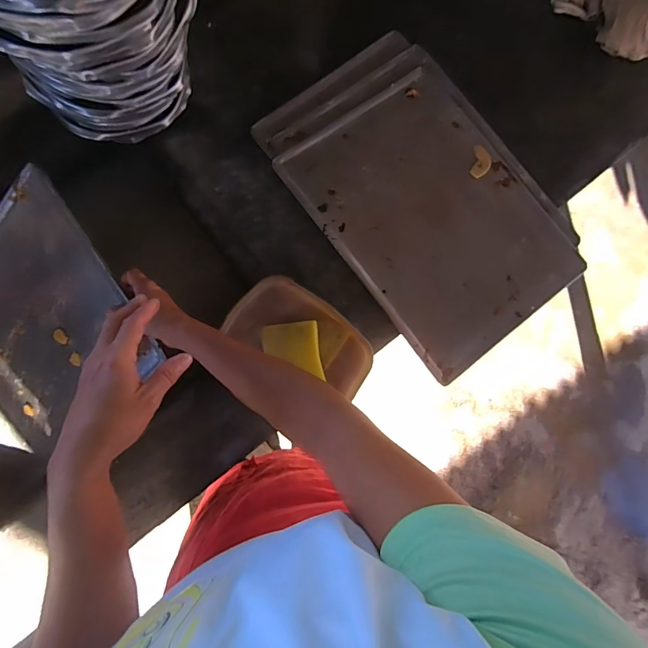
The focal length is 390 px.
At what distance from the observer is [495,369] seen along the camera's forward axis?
1.40 m

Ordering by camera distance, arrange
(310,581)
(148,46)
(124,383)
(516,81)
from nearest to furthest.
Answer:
(310,581) → (124,383) → (148,46) → (516,81)

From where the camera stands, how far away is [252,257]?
622 millimetres

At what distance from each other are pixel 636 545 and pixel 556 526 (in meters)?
0.32

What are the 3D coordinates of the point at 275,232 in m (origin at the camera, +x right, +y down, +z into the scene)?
(-0.079, -0.149, 0.622)

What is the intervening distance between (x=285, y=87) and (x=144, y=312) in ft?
1.67

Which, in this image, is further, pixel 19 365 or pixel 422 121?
pixel 422 121

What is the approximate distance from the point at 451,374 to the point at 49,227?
0.60 meters

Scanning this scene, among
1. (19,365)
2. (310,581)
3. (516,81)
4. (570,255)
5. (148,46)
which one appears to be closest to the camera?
(310,581)

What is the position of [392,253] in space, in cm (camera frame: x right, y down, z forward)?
(10.9, -11.2, 61.7)

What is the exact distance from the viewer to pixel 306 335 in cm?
53.7

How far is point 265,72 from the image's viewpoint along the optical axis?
2.150 feet

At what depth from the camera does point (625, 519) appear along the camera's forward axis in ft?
4.62

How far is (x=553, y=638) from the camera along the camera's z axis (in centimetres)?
16.9

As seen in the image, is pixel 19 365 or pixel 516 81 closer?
pixel 19 365

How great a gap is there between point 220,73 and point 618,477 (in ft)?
5.81

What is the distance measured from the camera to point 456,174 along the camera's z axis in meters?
0.65

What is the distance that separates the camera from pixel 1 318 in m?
0.57

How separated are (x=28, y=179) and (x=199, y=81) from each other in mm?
304

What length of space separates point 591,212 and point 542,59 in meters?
1.05

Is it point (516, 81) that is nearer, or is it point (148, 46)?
point (148, 46)

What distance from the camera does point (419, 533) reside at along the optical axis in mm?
235

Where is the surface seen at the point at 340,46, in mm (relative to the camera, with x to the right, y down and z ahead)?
(30, -498, 685)
